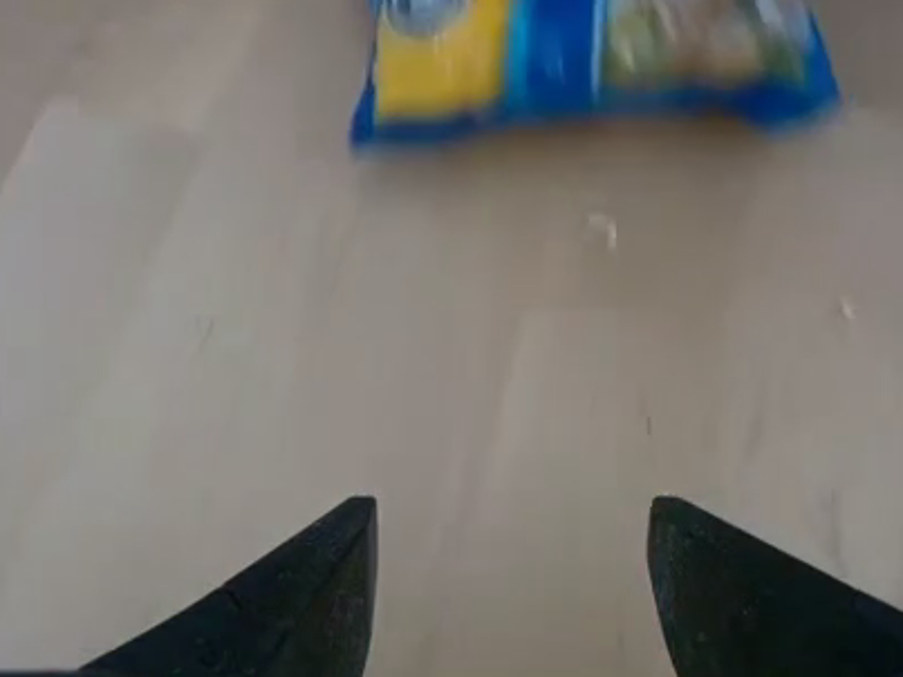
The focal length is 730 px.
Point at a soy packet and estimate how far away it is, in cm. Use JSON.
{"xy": [592, 41], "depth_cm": 17.6}
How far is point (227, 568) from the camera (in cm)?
15.8
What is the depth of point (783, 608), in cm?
7.1
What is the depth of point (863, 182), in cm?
18.9
